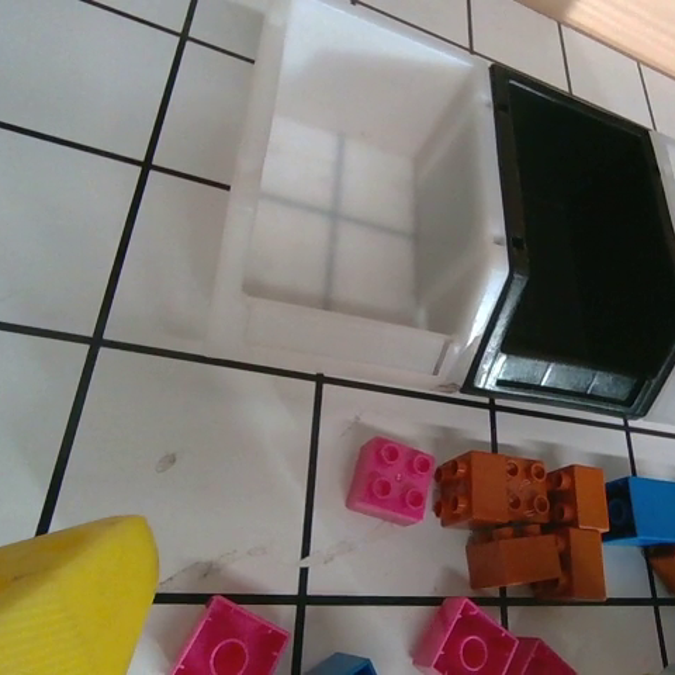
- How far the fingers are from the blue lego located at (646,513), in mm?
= 236
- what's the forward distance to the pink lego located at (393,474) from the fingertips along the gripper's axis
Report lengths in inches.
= 5.1
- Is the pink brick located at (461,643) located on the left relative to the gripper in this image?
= no
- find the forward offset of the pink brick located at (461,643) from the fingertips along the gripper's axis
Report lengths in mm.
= 83
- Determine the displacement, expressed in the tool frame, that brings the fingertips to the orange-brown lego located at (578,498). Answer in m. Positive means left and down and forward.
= -0.076, 0.121, 0.144
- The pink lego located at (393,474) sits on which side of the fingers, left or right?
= left
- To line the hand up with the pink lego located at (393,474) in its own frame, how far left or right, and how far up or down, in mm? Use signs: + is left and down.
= 15, 94
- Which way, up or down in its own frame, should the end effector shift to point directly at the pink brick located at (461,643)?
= down
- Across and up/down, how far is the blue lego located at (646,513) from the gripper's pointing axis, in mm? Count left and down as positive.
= -116, 138
